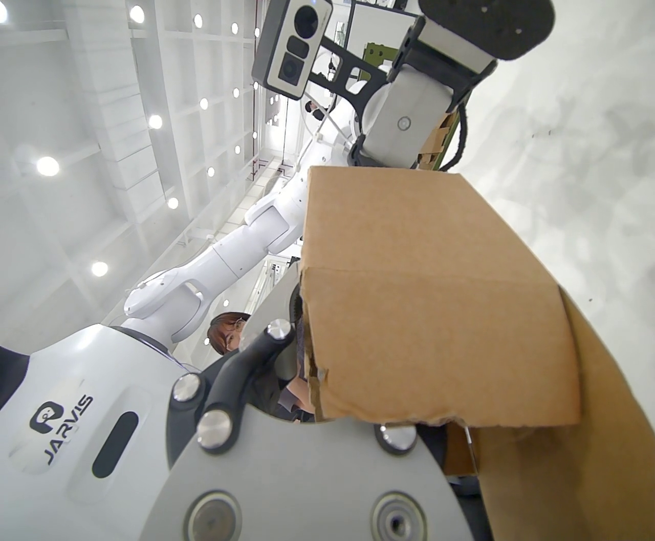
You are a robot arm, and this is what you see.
How far does the point at 80,201 sit from the point at 220,58? (in mm) -> Approx. 4059mm.
Compute the depth of the point at 80,201 in camera coordinates. (in mm) -> Approx. 3555mm.
which is deeper the point at 280,316 or the point at 315,173 -> The point at 315,173.
Estimate the distance between the camera and the point at 220,58. (in mm) -> Approx. 4986mm.
Estimate the camera's range to the point at 431,57. (in mm) -> Approx. 122mm.
